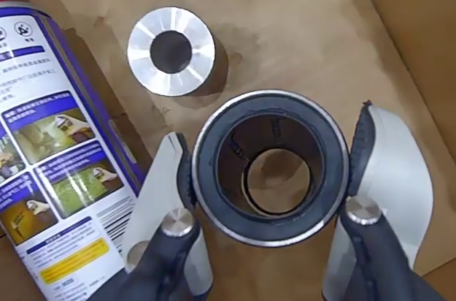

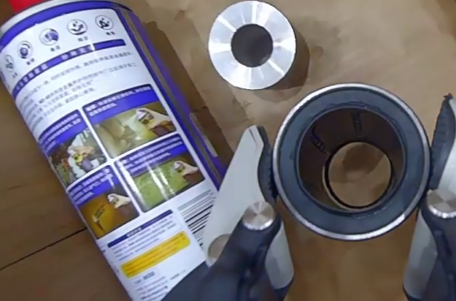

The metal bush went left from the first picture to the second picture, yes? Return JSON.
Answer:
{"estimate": "no"}
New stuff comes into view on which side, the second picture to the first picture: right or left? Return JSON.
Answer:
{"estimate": "right"}
